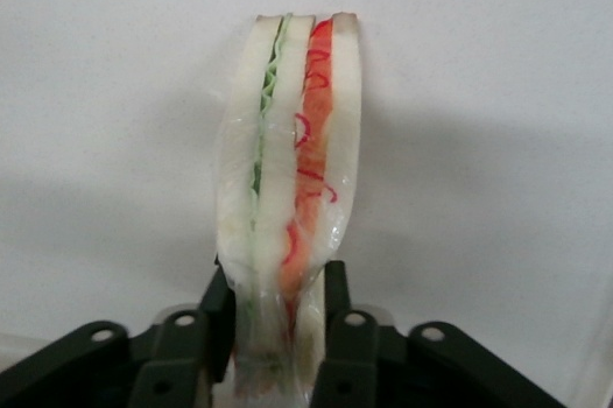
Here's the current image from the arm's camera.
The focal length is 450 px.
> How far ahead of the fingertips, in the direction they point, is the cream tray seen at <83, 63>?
6.3 cm.
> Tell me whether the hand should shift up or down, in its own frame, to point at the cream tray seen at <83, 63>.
Up.
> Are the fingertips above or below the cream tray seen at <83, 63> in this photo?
Below.
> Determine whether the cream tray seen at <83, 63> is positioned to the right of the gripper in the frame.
Nope.
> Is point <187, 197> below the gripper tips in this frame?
Nope.
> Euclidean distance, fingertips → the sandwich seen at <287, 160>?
4.9 cm.
